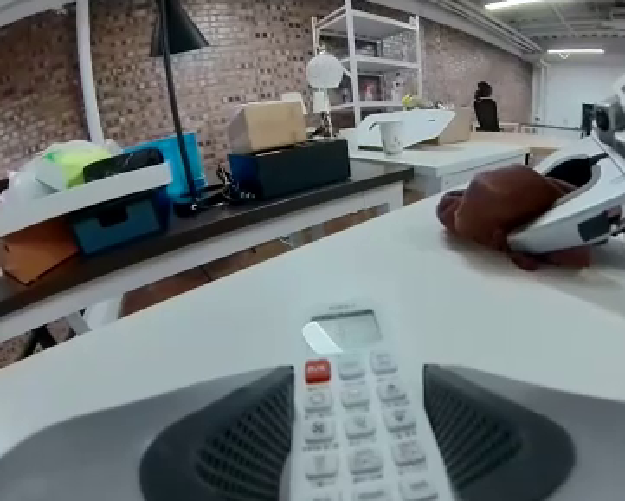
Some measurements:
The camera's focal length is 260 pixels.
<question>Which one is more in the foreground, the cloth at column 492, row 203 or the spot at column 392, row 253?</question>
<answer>the cloth at column 492, row 203</answer>
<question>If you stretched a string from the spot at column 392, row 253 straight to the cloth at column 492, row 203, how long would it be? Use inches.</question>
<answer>3.6 in</answer>
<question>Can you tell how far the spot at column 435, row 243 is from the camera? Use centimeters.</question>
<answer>22.1 cm</answer>
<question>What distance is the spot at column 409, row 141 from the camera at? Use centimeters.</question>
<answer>80.6 cm</answer>
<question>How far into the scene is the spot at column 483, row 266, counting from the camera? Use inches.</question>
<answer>6.9 in</answer>
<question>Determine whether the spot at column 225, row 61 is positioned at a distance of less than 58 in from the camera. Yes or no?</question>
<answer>no</answer>
